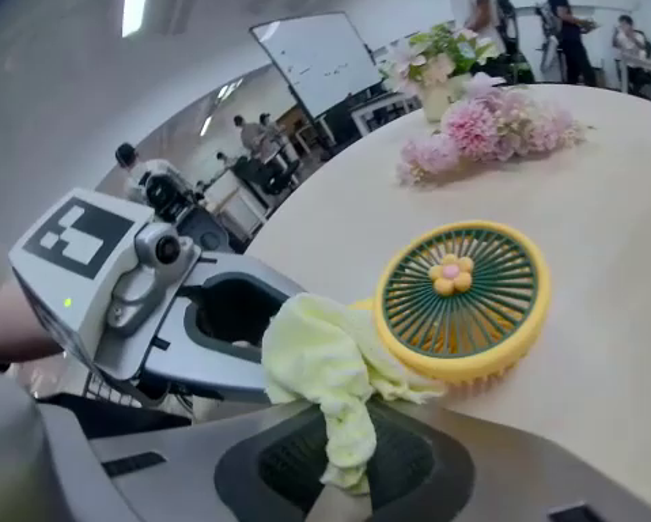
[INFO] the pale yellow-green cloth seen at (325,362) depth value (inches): 3
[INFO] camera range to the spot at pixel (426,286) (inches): 3
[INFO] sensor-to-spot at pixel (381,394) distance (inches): 3
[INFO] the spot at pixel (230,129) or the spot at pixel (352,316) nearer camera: spot at pixel (352,316)
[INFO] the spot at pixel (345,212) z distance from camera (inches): 11
